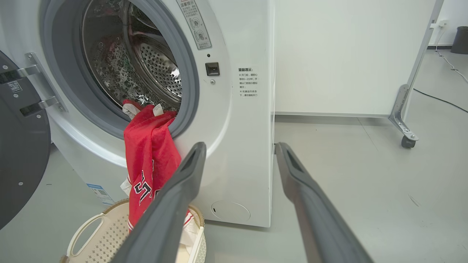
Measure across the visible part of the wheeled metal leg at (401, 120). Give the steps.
Real size ~ 24.3 cm
Edges: (397, 94), (407, 147)
Apparent size = sqrt((407 - 397)**2 + (147 - 94)**2) = 54 px
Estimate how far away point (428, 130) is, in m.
0.86
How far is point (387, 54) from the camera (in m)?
0.70
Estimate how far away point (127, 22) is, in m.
0.63
